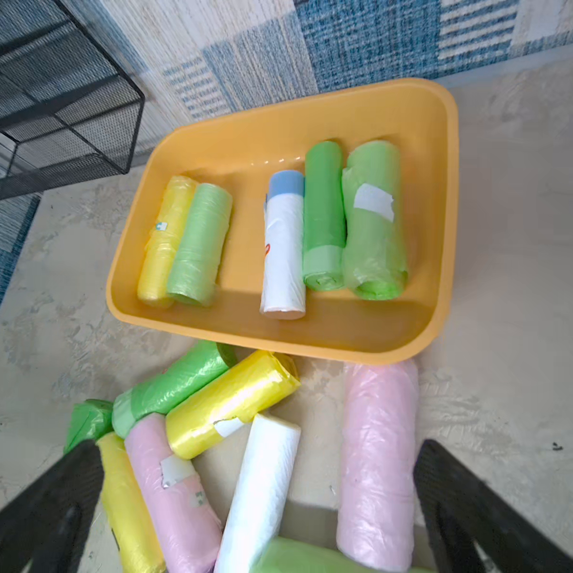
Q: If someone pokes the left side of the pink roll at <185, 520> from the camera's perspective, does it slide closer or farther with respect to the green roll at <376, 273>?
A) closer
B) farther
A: A) closer
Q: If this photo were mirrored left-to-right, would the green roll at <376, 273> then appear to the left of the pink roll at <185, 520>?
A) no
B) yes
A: B) yes
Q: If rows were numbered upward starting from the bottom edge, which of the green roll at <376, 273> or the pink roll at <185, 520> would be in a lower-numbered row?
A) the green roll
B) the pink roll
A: B) the pink roll
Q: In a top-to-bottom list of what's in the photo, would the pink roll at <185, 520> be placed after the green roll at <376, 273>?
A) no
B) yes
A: B) yes
